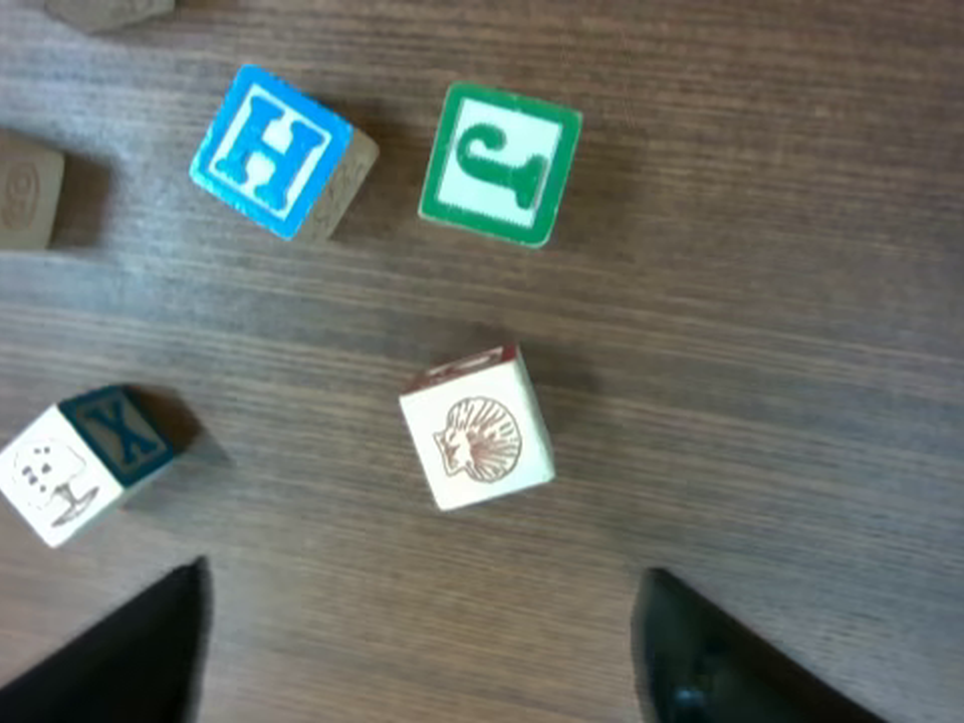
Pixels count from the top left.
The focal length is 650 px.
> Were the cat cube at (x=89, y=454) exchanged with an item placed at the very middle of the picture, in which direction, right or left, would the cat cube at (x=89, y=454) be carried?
Right.
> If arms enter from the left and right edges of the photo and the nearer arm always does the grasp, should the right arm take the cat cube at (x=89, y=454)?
No.
